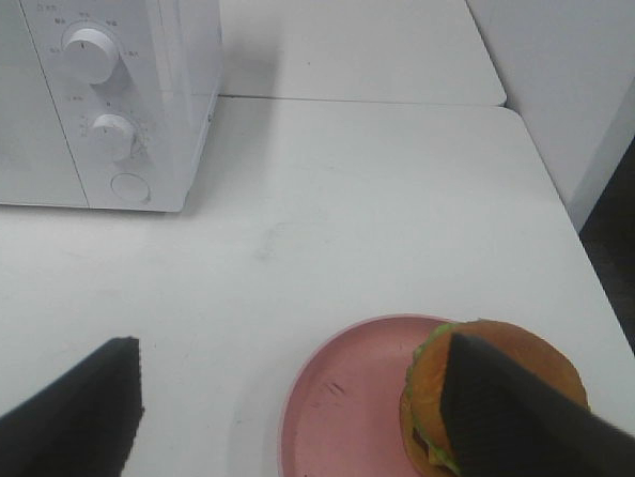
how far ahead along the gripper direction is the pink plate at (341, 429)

0.217 m.

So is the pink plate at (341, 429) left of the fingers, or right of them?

Right.

